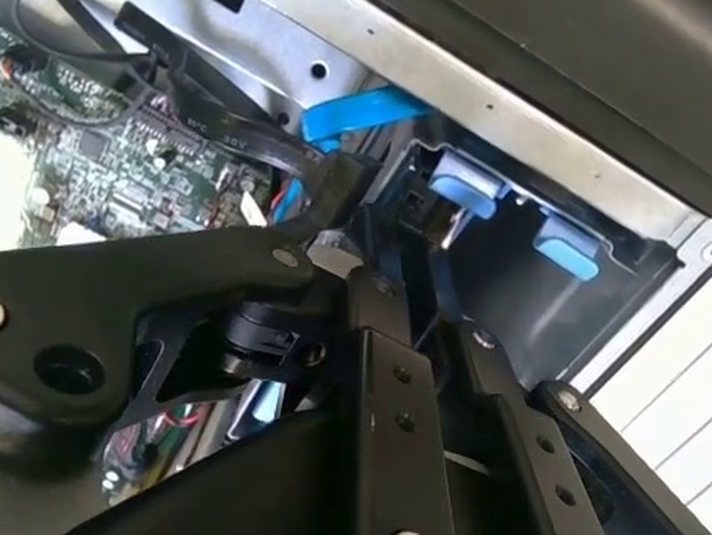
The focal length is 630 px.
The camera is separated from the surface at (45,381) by 7.0 cm.
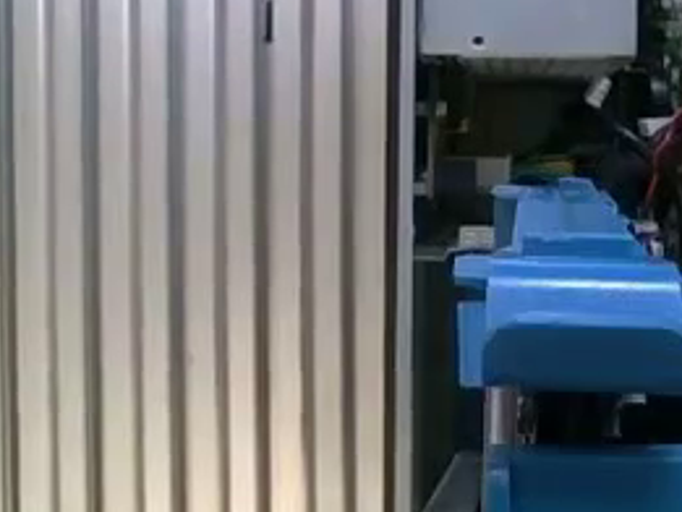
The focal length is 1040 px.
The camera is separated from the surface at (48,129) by 47.4 cm.
